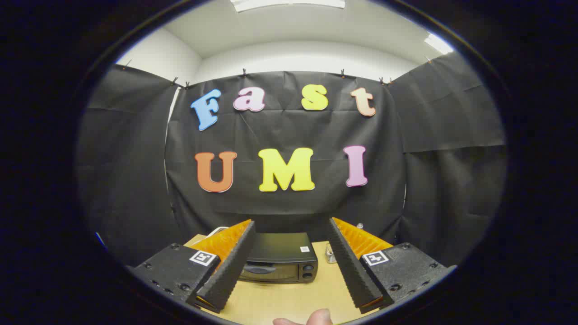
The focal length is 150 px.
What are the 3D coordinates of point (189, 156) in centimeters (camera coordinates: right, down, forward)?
(-78.0, -7.2, 88.9)

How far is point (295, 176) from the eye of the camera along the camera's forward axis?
3.062ft

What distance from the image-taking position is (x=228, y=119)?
3.108 feet

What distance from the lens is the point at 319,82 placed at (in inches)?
38.70

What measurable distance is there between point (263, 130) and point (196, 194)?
72.3 cm

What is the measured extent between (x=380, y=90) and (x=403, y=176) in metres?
0.87

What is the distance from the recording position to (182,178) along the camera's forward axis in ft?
2.79

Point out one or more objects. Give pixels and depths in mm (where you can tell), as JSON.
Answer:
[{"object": "small metal container", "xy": [331, 253]}, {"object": "toaster oven", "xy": [280, 258], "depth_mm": 397}, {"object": "pale wooden bench", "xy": [289, 302]}]

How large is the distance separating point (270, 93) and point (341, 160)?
30.17 inches

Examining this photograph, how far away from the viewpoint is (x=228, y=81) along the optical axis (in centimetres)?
96.8

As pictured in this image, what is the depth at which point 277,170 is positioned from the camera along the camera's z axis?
0.93m

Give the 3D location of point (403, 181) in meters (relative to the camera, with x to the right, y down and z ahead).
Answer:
(0.871, 0.153, 0.890)

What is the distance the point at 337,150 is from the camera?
953mm

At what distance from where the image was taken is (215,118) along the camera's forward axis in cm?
94.0

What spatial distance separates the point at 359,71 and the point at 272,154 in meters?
1.23
